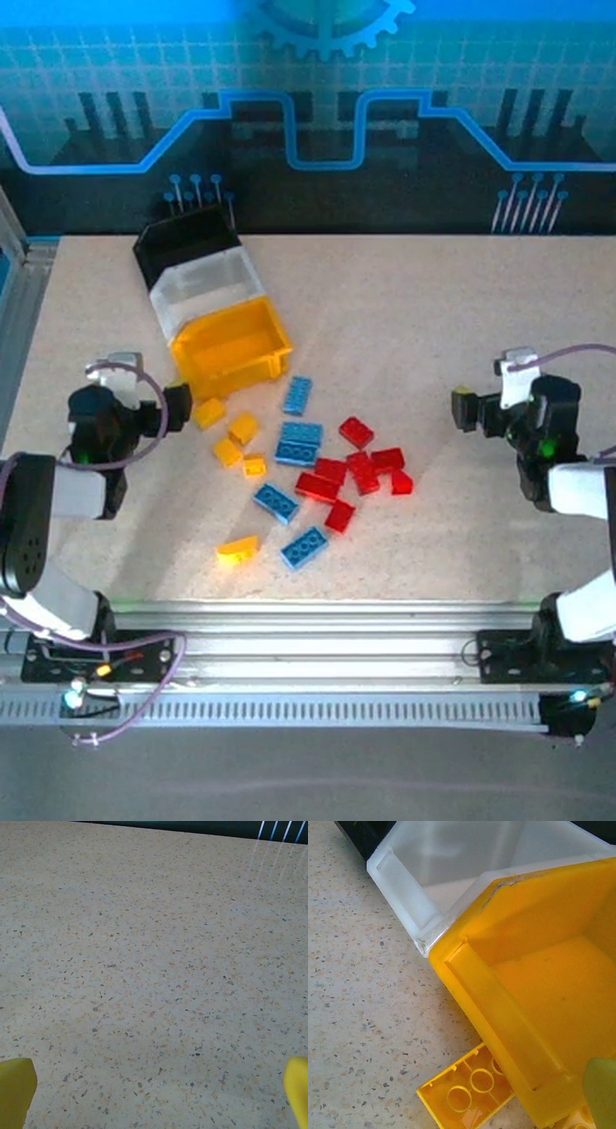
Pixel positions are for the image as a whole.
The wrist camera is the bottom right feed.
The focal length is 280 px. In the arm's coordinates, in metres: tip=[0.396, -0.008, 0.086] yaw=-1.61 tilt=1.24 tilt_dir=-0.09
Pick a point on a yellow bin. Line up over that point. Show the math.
Yellow bin: at (497, 1005)
Spot straight below the gripper: (425, 1121)
Offset right in the picture ≈ 0.036 m
Offset up in the picture ≈ 0.055 m
Picture right, in the arm's axes = (cos(yaw), sin(yaw)) = (cos(-1.61), sin(-1.61)) = (-0.039, -0.999)
Picture up, in the arm's axes = (-sin(yaw), cos(yaw)) = (0.999, -0.039)
Move = offset right × picture right + offset up × picture up = 0.036 × (-0.039, -0.999) + 0.055 × (0.999, -0.039) = (0.054, -0.038) m
New position = tip + move = (0.396, -0.008) + (0.054, -0.038) = (0.450, -0.046) m
Distance to move = √(0.054² + (-0.038)²) = 0.066 m
Lined up before moving (within 0.02 m)? 0.066 ≥ 0.02, so no
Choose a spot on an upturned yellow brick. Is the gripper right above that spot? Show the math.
Upturned yellow brick: at (471, 1089)
Spot straight below the gripper: (425, 1121)
Offset right in the picture ≈ 0.023 m
Offset up in the picture ≈ 0.017 m
Picture right, in the arm's axes = (cos(yaw), sin(yaw)) = (cos(-1.61), sin(-1.61)) = (-0.039, -0.999)
Picture up, in the arm's axes = (-sin(yaw), cos(yaw)) = (0.999, -0.039)
Move = offset right × picture right + offset up × picture up = 0.023 × (-0.039, -0.999) + 0.017 × (0.999, -0.039) = (0.016, -0.024) m
New position = tip + move = (0.396, -0.008) + (0.016, -0.024) = (0.412, -0.032) m
Distance to move = √(0.016² + (-0.024)²) = 0.029 m
Lined up (within 0.02 m)? 0.029 ≥ 0.02, so no
